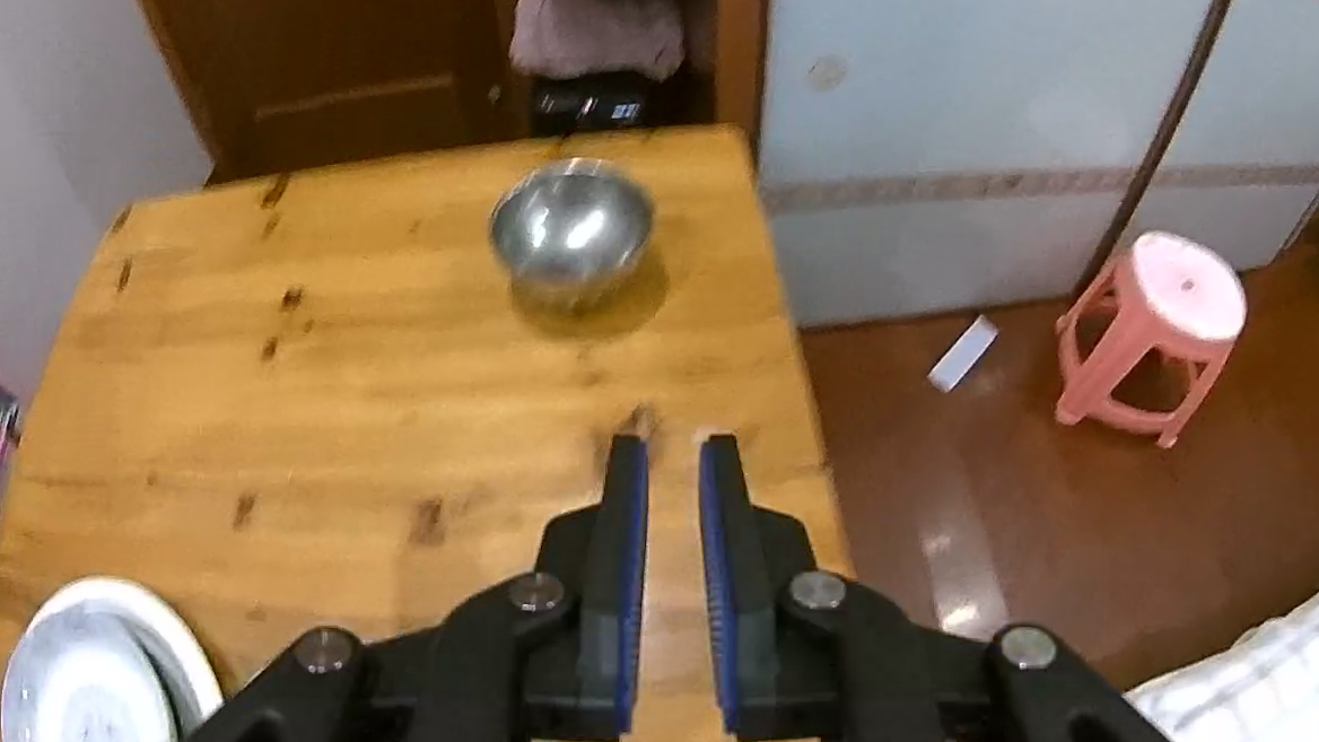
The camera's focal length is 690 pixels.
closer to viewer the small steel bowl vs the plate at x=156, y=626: the plate
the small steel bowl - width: 10.7 cm
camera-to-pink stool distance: 92.7 cm
